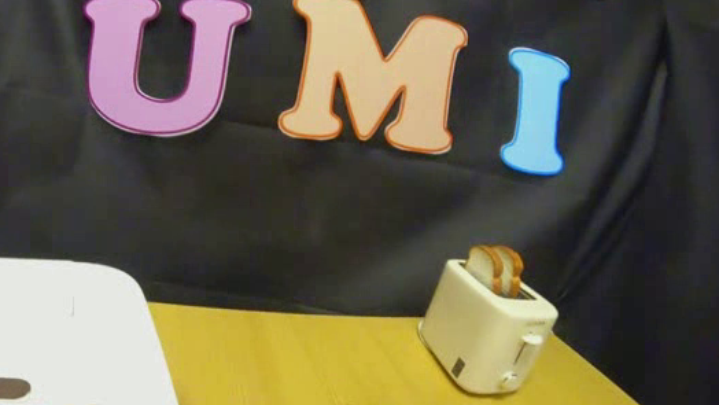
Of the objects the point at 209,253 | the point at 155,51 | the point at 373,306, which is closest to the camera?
the point at 155,51

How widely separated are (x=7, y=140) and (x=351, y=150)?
1.981ft

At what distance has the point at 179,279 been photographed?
2.440 feet

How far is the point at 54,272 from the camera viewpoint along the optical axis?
317 mm

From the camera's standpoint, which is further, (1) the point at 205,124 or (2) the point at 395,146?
(2) the point at 395,146

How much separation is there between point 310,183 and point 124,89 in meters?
0.37

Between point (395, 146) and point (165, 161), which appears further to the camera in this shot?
point (395, 146)

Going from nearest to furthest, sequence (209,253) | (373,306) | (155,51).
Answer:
(155,51)
(209,253)
(373,306)

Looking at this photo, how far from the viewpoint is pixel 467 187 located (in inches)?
32.57

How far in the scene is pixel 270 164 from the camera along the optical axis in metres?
0.74

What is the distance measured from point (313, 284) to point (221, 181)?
0.28 metres

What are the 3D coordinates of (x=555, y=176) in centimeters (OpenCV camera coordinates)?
(40.5, -6.3, 83.5)

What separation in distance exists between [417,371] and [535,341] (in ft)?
0.62

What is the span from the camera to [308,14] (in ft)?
2.20

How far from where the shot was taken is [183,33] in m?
0.64

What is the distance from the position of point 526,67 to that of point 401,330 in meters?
0.60

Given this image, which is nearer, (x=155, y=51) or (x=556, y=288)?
(x=155, y=51)

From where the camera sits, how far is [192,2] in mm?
625

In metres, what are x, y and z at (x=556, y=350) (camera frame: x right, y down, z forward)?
(0.420, 0.317, 0.783)

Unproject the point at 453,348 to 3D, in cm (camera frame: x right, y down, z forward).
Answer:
(15.4, 24.2, 62.9)

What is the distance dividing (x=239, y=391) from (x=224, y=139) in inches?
18.07

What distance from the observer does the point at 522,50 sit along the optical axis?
0.77 metres

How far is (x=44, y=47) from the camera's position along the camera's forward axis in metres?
0.56
